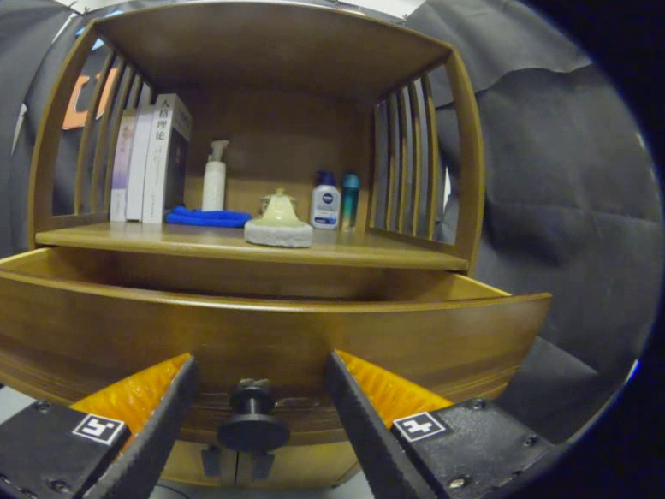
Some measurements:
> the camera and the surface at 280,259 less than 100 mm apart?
nope
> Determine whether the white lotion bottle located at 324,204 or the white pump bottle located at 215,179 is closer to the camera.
the white pump bottle
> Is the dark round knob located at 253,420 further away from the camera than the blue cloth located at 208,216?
nope
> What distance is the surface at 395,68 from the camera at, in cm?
39.8 cm
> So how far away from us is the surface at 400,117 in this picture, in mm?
476 mm
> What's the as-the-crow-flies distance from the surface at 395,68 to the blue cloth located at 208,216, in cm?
47.6 cm
